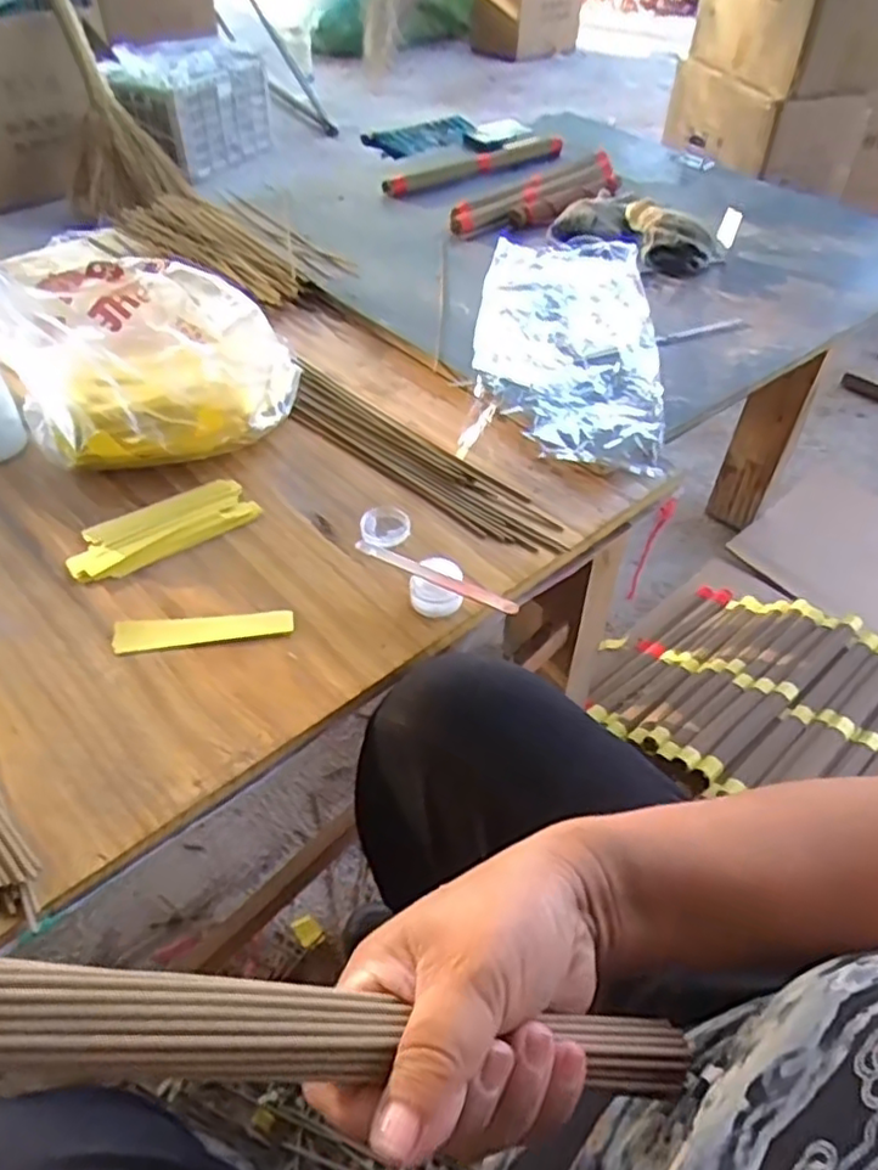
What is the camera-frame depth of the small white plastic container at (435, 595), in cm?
52.3
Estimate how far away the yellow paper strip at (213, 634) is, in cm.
50.4
